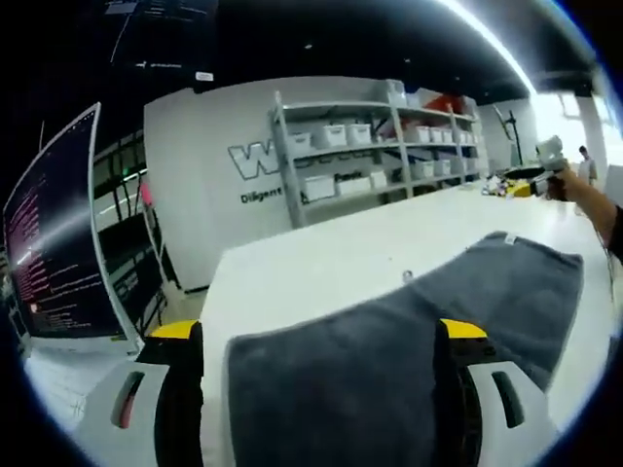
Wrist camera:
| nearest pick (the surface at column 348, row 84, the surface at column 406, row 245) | surface at column 406, row 245 |
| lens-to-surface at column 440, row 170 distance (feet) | 9.5 |
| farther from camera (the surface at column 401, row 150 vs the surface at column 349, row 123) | surface at column 349, row 123 |
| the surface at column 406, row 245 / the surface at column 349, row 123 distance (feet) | 8.9 |
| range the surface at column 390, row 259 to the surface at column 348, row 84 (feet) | 10.6 |
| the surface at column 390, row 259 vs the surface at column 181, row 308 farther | surface at column 181, row 308 |
